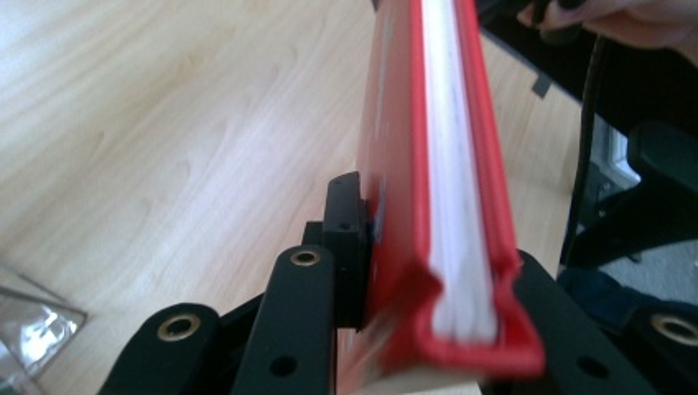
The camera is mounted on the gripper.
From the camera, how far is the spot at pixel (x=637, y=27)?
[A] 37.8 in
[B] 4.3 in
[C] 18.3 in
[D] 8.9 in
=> D
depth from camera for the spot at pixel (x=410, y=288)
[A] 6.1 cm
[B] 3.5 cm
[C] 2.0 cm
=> A
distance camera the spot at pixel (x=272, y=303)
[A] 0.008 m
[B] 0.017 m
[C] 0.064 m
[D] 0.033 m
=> C
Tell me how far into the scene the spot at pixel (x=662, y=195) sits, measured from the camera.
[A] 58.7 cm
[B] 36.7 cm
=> B
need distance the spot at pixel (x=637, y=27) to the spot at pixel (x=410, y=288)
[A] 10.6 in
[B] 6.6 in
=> A
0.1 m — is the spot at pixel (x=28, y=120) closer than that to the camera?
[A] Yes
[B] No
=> B
